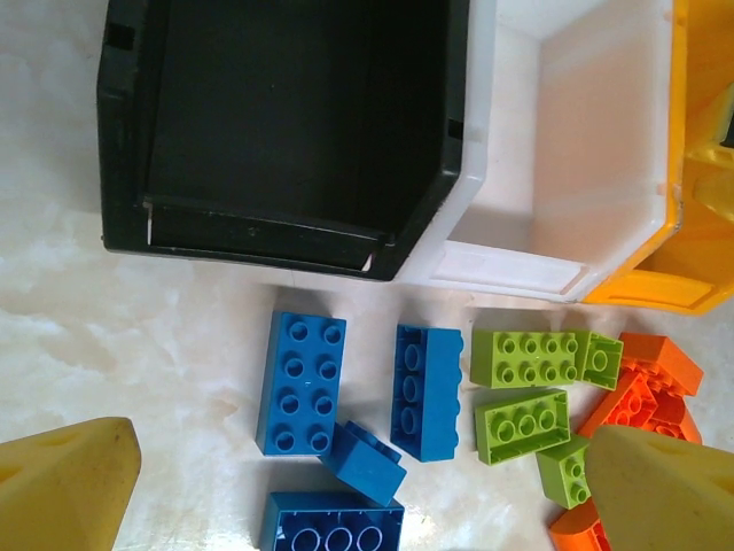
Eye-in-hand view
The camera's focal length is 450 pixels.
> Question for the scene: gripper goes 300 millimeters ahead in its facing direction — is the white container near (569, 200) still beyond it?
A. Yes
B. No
B. No
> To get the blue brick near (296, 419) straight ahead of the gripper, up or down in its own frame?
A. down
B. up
A. down
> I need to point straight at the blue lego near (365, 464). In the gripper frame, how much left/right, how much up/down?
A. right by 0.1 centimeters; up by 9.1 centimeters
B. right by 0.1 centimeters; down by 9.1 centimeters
B. right by 0.1 centimeters; down by 9.1 centimeters
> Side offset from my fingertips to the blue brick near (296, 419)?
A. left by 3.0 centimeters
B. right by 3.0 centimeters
A. left by 3.0 centimeters
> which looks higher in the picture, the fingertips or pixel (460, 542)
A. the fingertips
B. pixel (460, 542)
A. the fingertips
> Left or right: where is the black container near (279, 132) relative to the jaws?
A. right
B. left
B. left
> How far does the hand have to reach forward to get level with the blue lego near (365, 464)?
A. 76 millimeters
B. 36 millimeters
A. 76 millimeters
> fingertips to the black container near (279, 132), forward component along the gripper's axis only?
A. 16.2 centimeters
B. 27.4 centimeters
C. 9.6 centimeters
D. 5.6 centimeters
A. 16.2 centimeters
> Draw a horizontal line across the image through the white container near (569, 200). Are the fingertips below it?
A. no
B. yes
B. yes
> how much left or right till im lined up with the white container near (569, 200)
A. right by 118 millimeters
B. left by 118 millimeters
A. right by 118 millimeters
